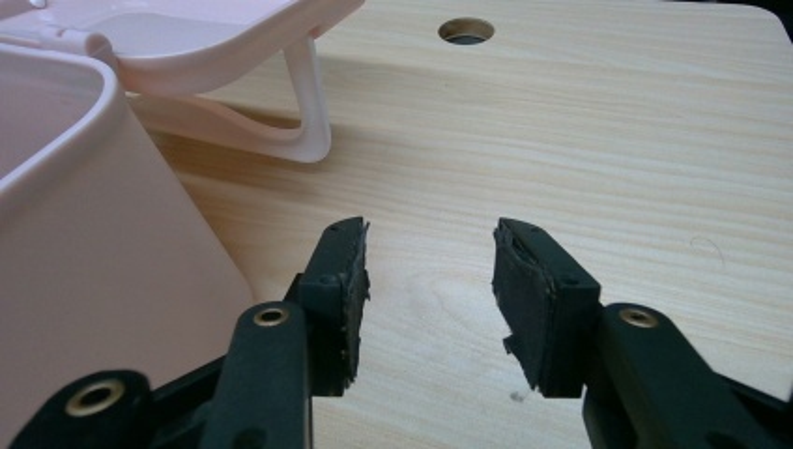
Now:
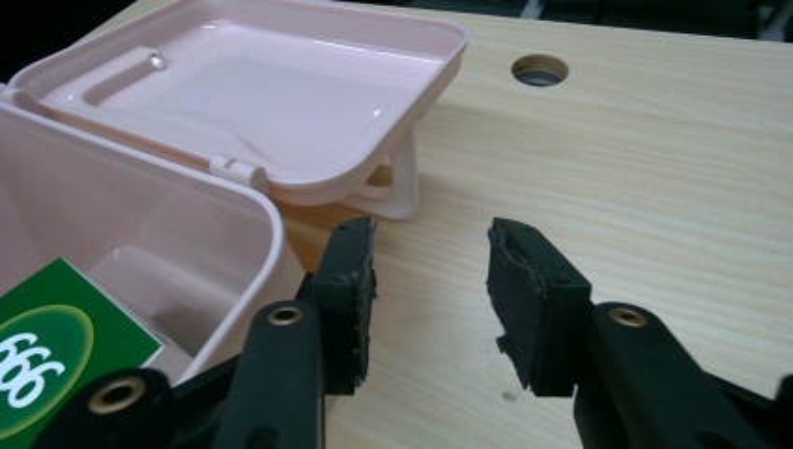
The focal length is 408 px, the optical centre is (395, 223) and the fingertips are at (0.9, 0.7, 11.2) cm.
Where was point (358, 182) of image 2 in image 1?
[233, 71]
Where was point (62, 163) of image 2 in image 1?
out of view
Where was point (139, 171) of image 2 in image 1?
out of view
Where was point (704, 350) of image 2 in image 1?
[629, 268]
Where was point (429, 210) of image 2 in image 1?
[349, 158]
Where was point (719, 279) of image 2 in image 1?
[641, 203]
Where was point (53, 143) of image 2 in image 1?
out of view
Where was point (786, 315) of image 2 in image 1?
[705, 230]
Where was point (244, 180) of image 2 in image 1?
[79, 48]
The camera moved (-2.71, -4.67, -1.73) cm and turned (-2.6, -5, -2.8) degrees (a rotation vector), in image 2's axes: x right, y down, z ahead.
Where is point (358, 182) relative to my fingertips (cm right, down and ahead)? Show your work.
Same point in image 1: (233, 71)
Lens distortion: small
Corrected for the turn = (233, 71) rotated by (2.6, 5, 2.8) degrees = (278, 48)
Shift in y = 48 - 182 = -134 px
Pixels from centre = 48 - 223 = -175 px
Depth = (focal length * move down - pixels from centre * move ahead) / shift = (408 * (-4.67) - (-175) * (-1.73)) / (-134) = (-1905.36 - 302.75) / (-134) = -2208.11 / (-134) = 16.5 cm
Right of the camera = (x - centre x) * depth / focal length = (358 - 395) * 16.5 / 408 = -1.5 cm
Down from the camera = (y - centre y) * depth / focal length = (182 - 223) * 16.5 / 408 = -1.7 cm
Offset = (right, down, depth) - fingertips = (-1.5, -1.7, 16.5) - (0.9, 0.7, 11.2) = (-2.4, -2.4, 5.3) cm
Would closing now pinch that exact spot? no
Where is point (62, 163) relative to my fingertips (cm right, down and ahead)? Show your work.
Same point in image 1: out of view, so can't triangulate
Depth by eye ≈ 20.5 cm
Right of the camera ≈ -16.9 cm
Down from the camera ≈ -3.1 cm
Offset = (right, down, depth) - fingertips = (-16.9, -3.1, 20.5) - (0.9, 0.7, 11.2) = (-17.8, -3.8, 9.3) cm
Would closing now pinch that exact spot? no
